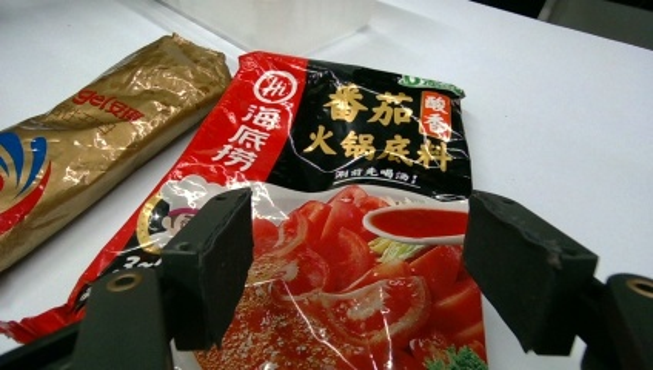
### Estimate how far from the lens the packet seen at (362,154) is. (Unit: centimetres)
18 centimetres.

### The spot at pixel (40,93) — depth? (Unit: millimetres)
238 millimetres.

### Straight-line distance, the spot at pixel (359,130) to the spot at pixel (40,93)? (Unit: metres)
0.23 metres.

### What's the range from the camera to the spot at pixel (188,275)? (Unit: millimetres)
65 millimetres.

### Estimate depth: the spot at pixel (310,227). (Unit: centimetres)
14 centimetres.

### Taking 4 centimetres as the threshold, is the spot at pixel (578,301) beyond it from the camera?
Yes.

